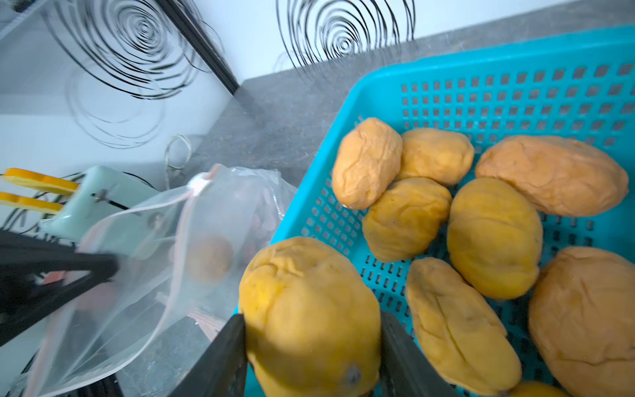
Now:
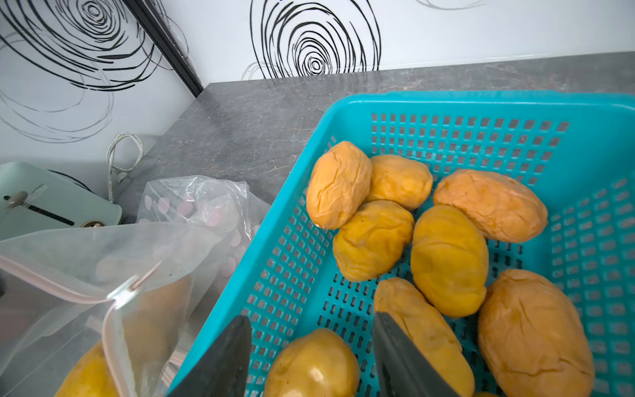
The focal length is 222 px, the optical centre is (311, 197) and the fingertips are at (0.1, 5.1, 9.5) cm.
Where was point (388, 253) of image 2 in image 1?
[422, 232]
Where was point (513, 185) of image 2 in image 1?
[578, 148]
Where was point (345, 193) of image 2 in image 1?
[371, 171]
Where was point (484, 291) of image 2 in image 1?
[536, 271]
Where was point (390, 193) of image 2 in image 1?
[423, 169]
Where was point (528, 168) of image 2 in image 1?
[602, 127]
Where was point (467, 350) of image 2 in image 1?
[516, 337]
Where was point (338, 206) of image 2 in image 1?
[364, 185]
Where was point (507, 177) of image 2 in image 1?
[571, 140]
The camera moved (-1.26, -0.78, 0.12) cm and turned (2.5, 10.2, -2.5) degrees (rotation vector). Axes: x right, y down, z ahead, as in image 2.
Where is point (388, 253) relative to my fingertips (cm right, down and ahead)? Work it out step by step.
Match in image 1: (422, 232)
Lens distortion: small
With the camera's turn undone = (422, 232) rotated by (-2.5, -10.2, 2.5) degrees = (375, 243)
Parallax in x = 375 - 388 = -13 px
Pixels from centre = 375 - 311 = 64 px
Depth = (focal length * move right - pixels from centre * move ahead) / parallax = (222 * (-1.26) - 64 * 0.12) / (-13) = (-279.72 - 7.68) / (-13) = -287.4 / (-13) = 22.1 cm
Right of the camera ≈ 7.7 cm
Down from the camera ≈ 5.2 cm
Offset = (right, down, depth) - fingertips = (7.7, 5.2, 22.1) - (0.1, 5.1, 9.5) = (7.6, 0.1, 12.6) cm
Would the fingertips close on that exact spot? no
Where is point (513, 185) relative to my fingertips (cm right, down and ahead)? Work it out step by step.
Match in image 1: (578, 148)
Lens distortion: small
With the camera's turn undone = (578, 148) rotated by (-2.5, -10.2, 2.5) degrees = (498, 174)
Parallax in x = 498 - 513 = -15 px
Pixels from centre = 498 - 311 = 187 px
Depth = (focal length * move right - pixels from centre * move ahead) / parallax = (222 * (-1.26) - 187 * 0.12) / (-15) = (-279.72 - 22.44) / (-15) = -302.16 / (-15) = 20.1 cm
Right of the camera = (x - centre x) * depth / focal length = (513 - 311) * 20.1 / 222 = 18.3 cm
Down from the camera = (y - centre y) * depth / focal length = (185 - 197) * 20.1 / 222 = -1.1 cm
Offset = (right, down, depth) - fingertips = (18.3, -1.1, 20.1) - (0.1, 5.1, 9.5) = (18.2, -6.2, 10.6) cm
Would the fingertips close on that exact spot? no
